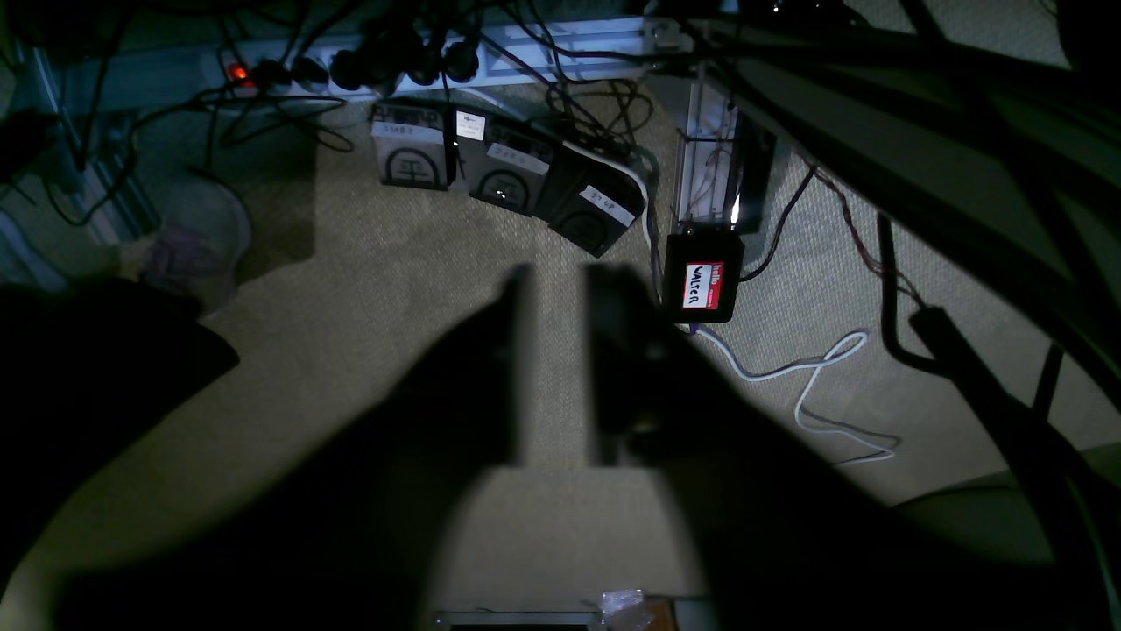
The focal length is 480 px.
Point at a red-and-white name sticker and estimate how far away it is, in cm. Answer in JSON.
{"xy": [701, 285], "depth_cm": 61.1}
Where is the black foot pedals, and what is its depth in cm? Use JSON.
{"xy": [503, 166], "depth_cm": 55.3}
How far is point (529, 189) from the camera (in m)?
0.568
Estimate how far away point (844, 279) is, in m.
0.703
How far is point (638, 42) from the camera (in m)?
0.432
